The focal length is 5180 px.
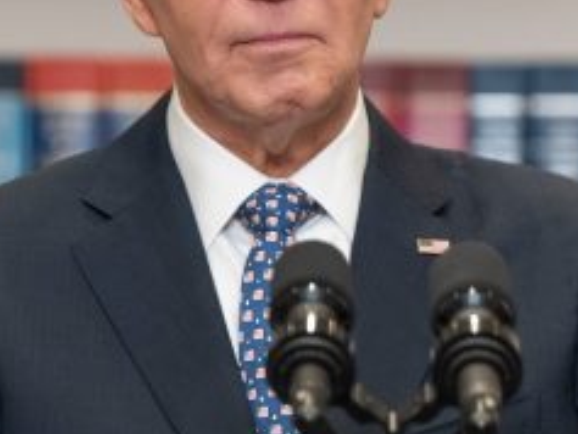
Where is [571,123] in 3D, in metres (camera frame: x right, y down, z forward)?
(0.42, -0.14, 7.63)

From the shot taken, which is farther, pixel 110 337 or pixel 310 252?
pixel 110 337

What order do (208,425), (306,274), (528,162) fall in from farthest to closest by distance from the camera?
(528,162) > (208,425) > (306,274)

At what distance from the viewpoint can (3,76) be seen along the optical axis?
304 inches

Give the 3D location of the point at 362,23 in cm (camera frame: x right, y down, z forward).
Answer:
(7, -18, 484)

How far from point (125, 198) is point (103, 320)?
19cm

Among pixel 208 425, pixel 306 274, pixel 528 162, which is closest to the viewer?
pixel 306 274

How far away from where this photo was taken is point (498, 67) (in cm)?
766

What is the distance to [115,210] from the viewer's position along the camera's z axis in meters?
4.90

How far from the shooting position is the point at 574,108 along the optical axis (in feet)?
25.0

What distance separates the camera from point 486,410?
3310 mm

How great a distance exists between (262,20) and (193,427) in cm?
39

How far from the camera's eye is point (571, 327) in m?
4.78

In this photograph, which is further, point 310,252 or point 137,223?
point 137,223

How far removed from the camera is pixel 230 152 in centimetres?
497

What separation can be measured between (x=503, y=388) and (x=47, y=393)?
52.4 inches

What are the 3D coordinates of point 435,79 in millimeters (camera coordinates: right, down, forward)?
(216, -204, 7659)

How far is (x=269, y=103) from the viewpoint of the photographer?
4751 mm

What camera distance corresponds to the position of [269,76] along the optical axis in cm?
476

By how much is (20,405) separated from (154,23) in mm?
539

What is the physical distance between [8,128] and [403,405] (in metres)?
3.15

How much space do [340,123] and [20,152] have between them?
276 centimetres

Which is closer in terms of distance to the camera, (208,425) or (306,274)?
(306,274)
